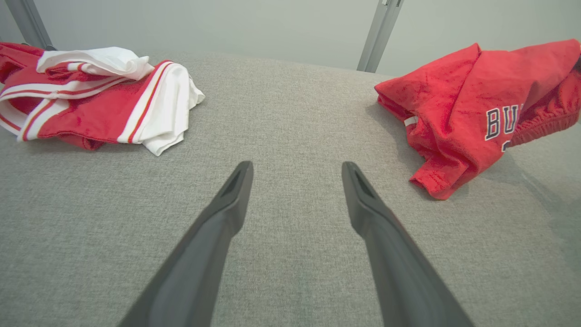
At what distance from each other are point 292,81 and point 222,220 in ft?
0.981

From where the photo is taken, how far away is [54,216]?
0.149 m

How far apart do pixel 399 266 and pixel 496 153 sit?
0.198 meters

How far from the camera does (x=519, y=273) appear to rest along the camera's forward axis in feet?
0.568

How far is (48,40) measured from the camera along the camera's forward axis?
61.5cm

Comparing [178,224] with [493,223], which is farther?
[493,223]

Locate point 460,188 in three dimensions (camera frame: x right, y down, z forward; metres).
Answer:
(0.174, 0.032, 0.221)

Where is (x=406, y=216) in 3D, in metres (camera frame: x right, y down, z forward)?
(0.101, 0.052, 0.191)

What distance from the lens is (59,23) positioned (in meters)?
0.590

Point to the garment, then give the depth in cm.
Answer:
[472,113], 19.8 cm

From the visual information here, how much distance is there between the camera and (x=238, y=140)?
225 mm

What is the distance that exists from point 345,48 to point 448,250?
2.222 feet

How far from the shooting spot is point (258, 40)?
2.199 feet

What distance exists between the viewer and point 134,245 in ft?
0.480

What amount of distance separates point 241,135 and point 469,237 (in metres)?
0.230

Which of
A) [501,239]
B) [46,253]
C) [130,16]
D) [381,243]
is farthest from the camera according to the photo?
[130,16]

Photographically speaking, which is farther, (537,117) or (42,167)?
(537,117)

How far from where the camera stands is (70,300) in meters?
0.122
